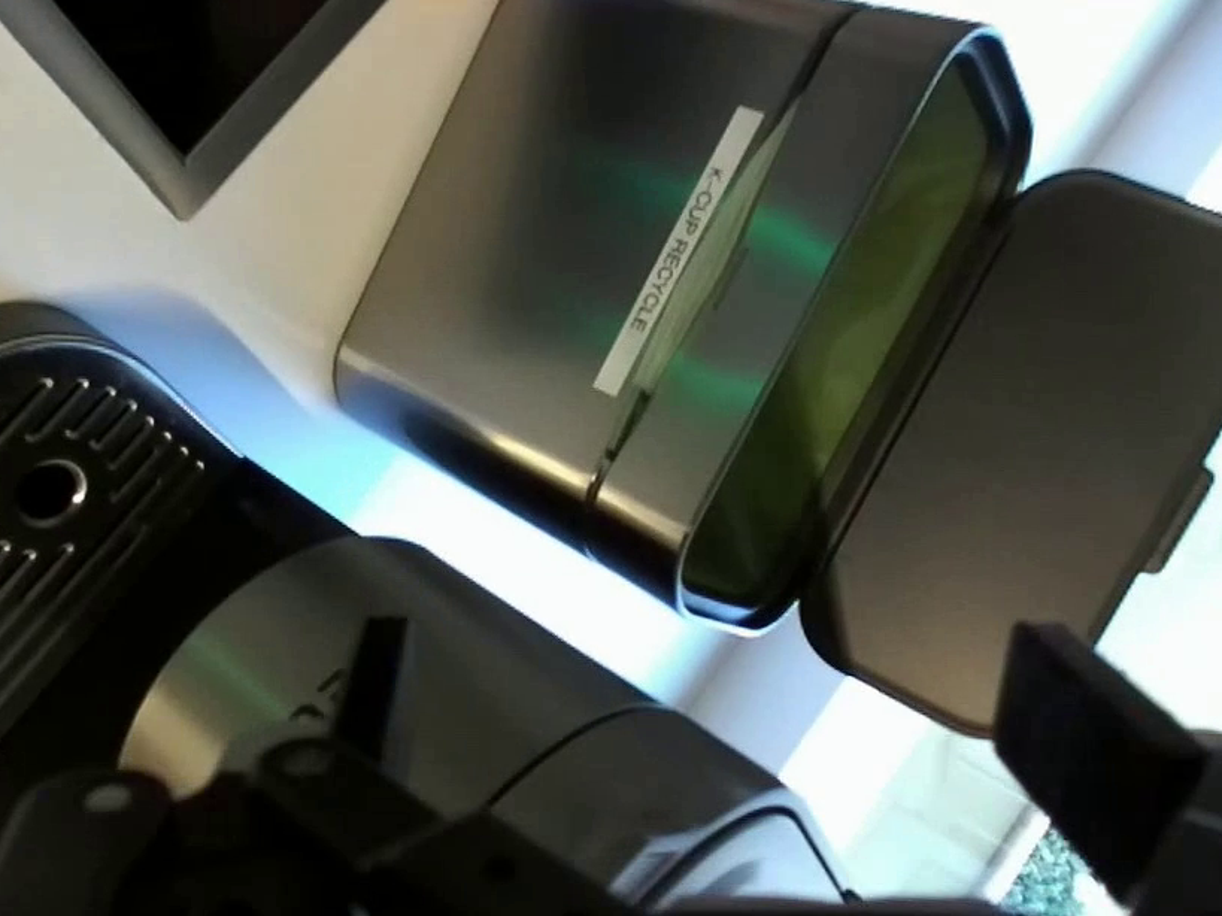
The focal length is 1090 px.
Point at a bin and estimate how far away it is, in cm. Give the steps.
Location: (1058, 418)
Opposite edges: (440, 132), (1200, 493)
Size in pixels = √((1200 − 440)² + (493 − 132)²) = 841 px
True size ≈ 35.2 cm
Distance from the camera = focal length × true size / size in pixels = 1090 × 35.2 / 841 = 45.6 cm
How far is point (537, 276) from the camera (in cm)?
45.7
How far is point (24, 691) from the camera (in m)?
0.437
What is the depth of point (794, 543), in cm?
48.6
